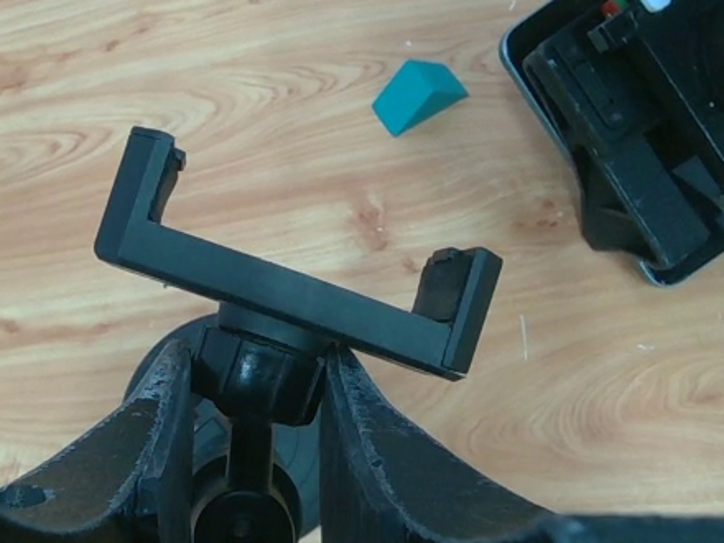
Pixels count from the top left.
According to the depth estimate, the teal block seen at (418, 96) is 39.1 cm from the camera.
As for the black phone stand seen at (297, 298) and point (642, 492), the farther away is point (642, 492).
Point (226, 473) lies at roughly 12.5 cm from the camera.
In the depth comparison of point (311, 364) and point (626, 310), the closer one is point (311, 364).
